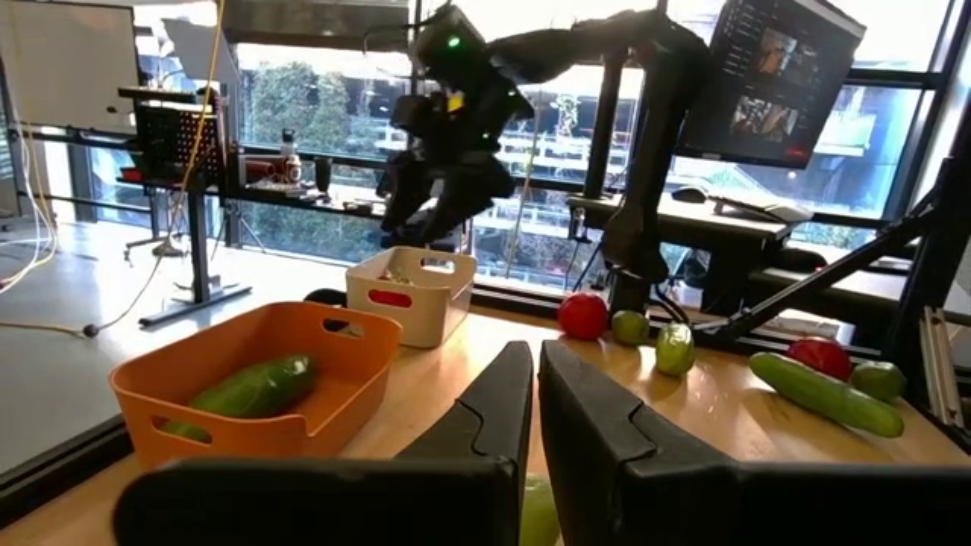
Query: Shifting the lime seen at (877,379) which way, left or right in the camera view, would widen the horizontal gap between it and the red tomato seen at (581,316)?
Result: right
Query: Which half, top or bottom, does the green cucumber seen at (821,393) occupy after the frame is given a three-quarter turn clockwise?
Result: top
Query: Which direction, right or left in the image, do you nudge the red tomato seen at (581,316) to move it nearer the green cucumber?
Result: right
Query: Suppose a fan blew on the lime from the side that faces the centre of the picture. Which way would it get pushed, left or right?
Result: right
